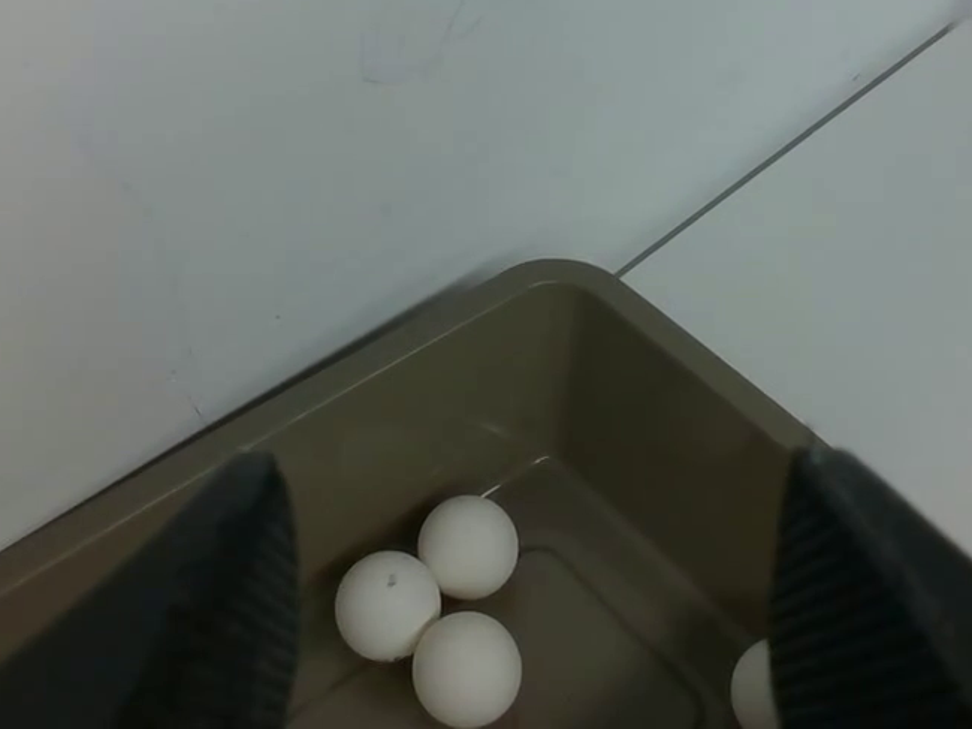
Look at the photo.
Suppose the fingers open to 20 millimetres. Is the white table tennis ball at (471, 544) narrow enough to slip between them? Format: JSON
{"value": false}
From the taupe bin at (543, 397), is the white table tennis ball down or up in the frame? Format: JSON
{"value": "down"}
